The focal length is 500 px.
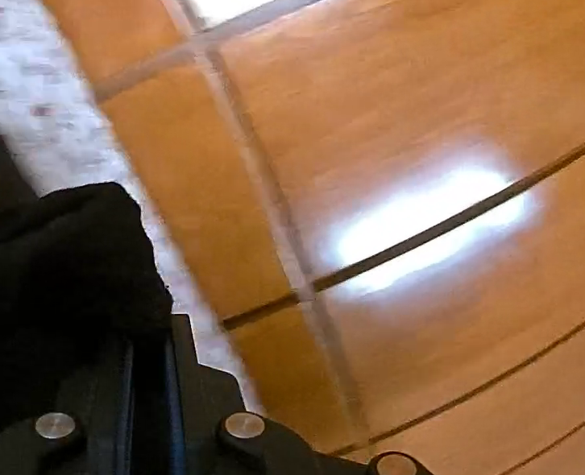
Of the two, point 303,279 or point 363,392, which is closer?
point 303,279

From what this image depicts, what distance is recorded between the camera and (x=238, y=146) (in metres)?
0.67

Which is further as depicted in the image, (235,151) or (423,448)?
(423,448)

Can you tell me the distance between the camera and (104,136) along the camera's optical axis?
54.4 cm

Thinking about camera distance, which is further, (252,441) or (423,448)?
(423,448)

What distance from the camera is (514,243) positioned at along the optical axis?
0.82 m

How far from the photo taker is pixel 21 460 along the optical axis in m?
0.06

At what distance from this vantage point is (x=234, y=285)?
746 mm

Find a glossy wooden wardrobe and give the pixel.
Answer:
(440, 18)

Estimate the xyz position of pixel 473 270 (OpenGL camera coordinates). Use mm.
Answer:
(319, -61, -823)

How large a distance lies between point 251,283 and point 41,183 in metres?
0.45

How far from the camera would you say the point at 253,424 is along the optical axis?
7.4 centimetres

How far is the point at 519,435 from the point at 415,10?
0.97 metres

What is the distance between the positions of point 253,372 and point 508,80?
24.62 inches

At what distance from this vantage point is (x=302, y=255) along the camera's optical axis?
74.8 cm

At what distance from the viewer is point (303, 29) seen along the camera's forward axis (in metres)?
0.62

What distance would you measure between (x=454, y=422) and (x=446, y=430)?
0.02 meters

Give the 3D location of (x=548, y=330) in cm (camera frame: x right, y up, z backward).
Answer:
(54.7, -19.7, -92.7)
